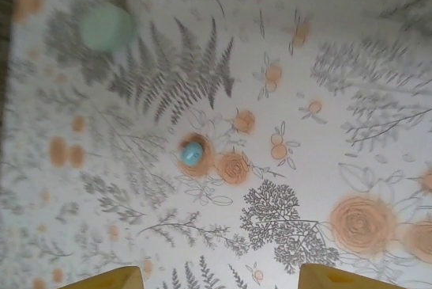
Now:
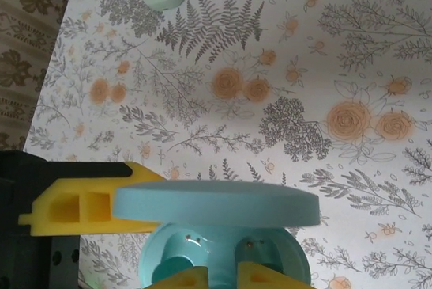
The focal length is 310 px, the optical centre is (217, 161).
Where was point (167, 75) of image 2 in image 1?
[125, 138]
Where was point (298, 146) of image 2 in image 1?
[292, 252]
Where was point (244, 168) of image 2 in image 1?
[226, 272]
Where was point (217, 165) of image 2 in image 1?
[194, 263]
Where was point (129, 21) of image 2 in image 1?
[77, 64]
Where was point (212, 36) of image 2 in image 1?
[172, 88]
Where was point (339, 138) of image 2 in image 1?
[350, 249]
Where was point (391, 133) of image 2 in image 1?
[428, 252]
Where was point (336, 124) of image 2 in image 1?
[345, 229]
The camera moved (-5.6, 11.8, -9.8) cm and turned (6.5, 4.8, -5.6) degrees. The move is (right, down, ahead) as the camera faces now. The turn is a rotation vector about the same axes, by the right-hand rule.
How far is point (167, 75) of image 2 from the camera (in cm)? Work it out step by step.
Match in image 1: (125, 138)
Lens distortion: small
With the camera's turn undone = (125, 138) rotated by (-6.5, -4.8, 5.6) degrees = (97, 163)
Disparity in y = 163 - 75 = 88 px
Pixels from centre = 163 - 161 = 2 px
Depth = (focal length · move down - pixels from centre · move ahead) / disparity = (310 · 11.8 - 2 · (-9.8)) / 88 = (3658 - (-19.6)) / 88 = 3677.6 / 88 = 41.8 cm
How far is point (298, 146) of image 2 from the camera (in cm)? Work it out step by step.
Match in image 1: (292, 252)
Lens distortion: small
With the camera's turn undone = (292, 252) rotated by (-6.5, -4.8, 5.6) degrees = (256, 296)
Disparity in y = 296 - 146 = 150 px
Pixels from centre = 296 - 161 = 135 px
Depth = (focal length · move down - pixels from centre · move ahead) / disparity = (310 · 11.8 - 135 · (-9.8)) / 150 = (3658 - (-1323)) / 150 = 4981 / 150 = 33.2 cm
